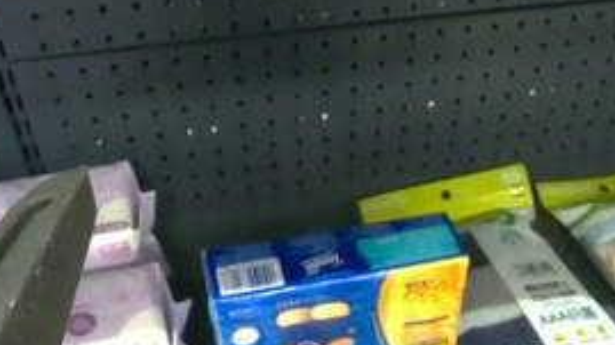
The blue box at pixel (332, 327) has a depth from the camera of 467 mm.
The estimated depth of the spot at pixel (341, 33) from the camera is 610 mm.
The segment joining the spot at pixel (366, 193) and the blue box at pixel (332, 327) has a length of 251 mm.
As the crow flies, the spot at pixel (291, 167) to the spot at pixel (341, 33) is 134 mm.
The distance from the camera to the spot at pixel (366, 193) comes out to 702 mm.
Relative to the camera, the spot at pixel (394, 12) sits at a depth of 607 mm.
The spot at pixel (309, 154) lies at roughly 670 mm from the camera.
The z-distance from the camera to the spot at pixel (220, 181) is 672 mm.
